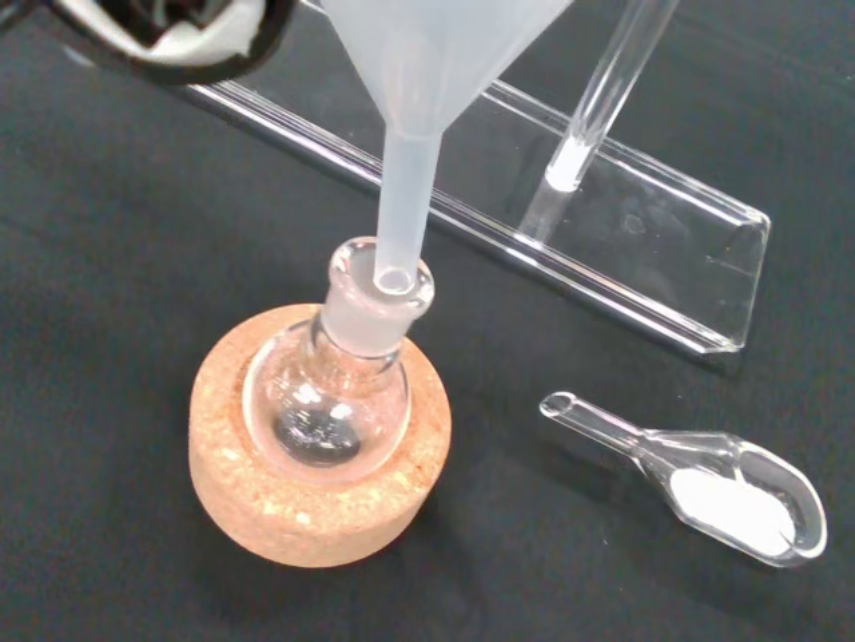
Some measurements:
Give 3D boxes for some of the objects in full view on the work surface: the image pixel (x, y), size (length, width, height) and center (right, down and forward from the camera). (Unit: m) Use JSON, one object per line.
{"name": "glass weighing scoop", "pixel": [732, 490], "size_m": [0.105, 0.028, 0.029], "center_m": [0.089, 0.053, 0.284]}

